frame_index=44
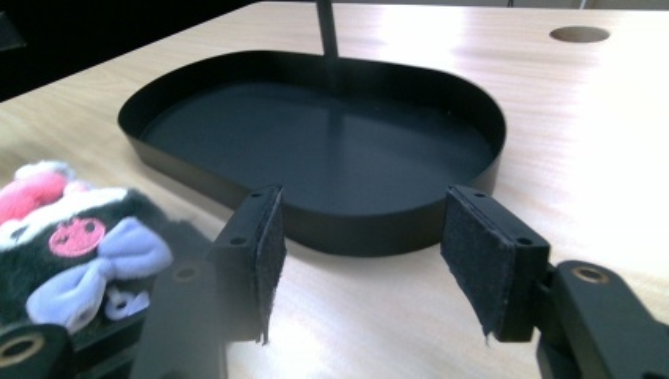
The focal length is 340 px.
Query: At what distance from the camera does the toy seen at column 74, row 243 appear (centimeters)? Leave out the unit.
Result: 14.2
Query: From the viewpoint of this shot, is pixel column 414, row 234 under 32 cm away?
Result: Yes.
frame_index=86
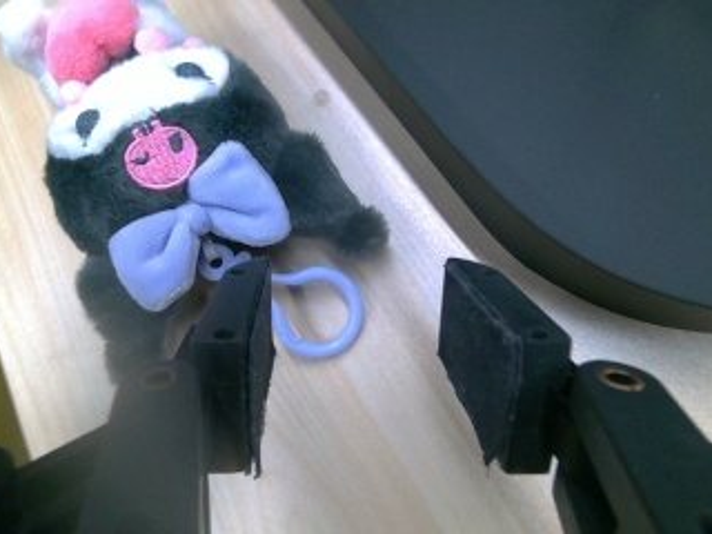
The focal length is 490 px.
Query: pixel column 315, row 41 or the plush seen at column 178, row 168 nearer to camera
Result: plush seen at column 178, row 168
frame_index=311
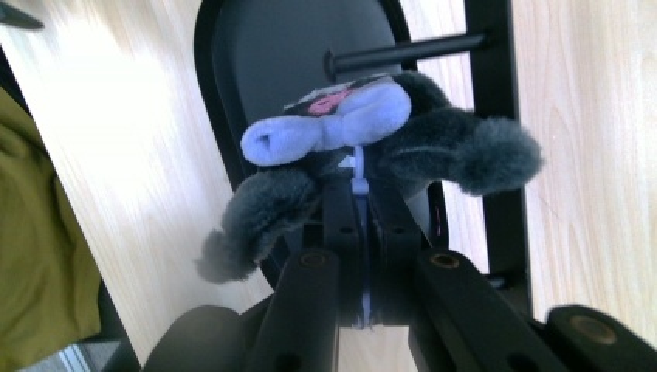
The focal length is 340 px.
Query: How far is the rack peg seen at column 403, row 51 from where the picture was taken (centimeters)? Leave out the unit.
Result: 7.0
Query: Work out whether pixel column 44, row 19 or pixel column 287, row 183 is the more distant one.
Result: pixel column 44, row 19
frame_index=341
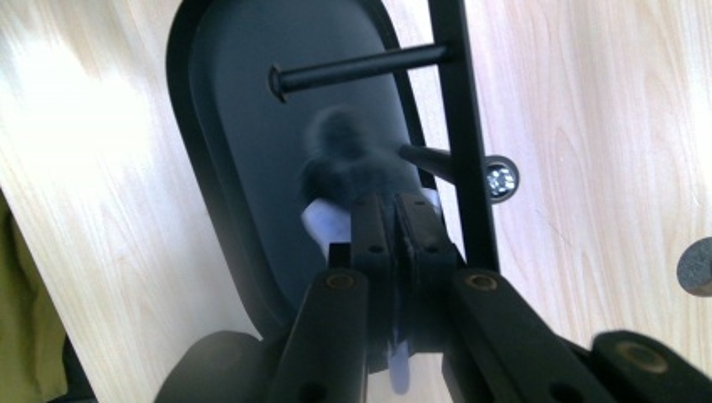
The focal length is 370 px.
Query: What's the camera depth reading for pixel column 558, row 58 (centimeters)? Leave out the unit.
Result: 25.4
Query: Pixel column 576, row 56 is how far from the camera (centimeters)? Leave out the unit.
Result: 25.4
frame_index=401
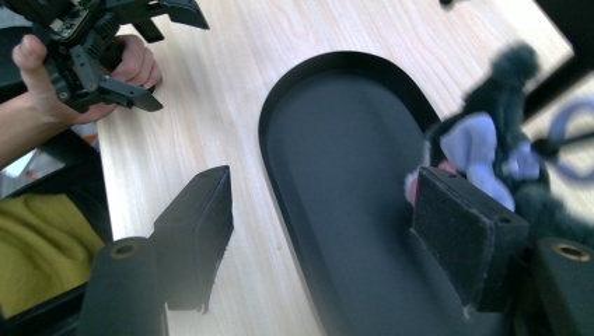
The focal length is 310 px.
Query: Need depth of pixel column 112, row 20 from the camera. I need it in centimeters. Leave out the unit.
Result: 24.8
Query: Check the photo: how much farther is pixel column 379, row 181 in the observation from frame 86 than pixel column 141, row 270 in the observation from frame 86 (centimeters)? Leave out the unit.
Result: 3.6
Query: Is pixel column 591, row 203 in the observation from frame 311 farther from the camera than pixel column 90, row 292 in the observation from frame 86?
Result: Yes.
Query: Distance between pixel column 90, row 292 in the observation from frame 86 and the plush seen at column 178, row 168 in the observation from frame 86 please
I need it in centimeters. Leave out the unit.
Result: 4.7
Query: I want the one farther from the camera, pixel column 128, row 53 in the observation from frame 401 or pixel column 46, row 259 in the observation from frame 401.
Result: pixel column 46, row 259 in the observation from frame 401
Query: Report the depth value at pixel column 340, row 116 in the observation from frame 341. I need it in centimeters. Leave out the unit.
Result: 26.2
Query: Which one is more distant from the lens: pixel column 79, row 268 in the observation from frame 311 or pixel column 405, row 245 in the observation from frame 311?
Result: pixel column 79, row 268 in the observation from frame 311
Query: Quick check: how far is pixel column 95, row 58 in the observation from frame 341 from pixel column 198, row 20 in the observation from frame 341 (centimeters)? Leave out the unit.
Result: 8.4
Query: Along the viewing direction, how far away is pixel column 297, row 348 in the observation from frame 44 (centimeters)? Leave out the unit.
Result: 13.8
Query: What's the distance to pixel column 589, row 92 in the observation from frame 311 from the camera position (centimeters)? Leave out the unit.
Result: 25.4
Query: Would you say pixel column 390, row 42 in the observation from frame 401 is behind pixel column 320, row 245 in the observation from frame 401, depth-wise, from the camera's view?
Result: Yes.
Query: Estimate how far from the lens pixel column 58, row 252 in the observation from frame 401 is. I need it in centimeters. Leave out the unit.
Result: 32.4
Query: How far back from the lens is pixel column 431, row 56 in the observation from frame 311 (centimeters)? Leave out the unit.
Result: 7.5
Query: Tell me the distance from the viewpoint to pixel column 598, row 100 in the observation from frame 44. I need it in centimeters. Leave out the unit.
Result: 24.3
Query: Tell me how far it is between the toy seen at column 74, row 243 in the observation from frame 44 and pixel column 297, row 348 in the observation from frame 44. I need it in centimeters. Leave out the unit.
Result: 10.2
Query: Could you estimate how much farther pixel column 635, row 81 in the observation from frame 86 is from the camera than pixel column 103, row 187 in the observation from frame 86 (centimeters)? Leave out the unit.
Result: 2.6
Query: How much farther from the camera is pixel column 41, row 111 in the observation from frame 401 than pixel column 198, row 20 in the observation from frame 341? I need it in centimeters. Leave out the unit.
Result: 5.0
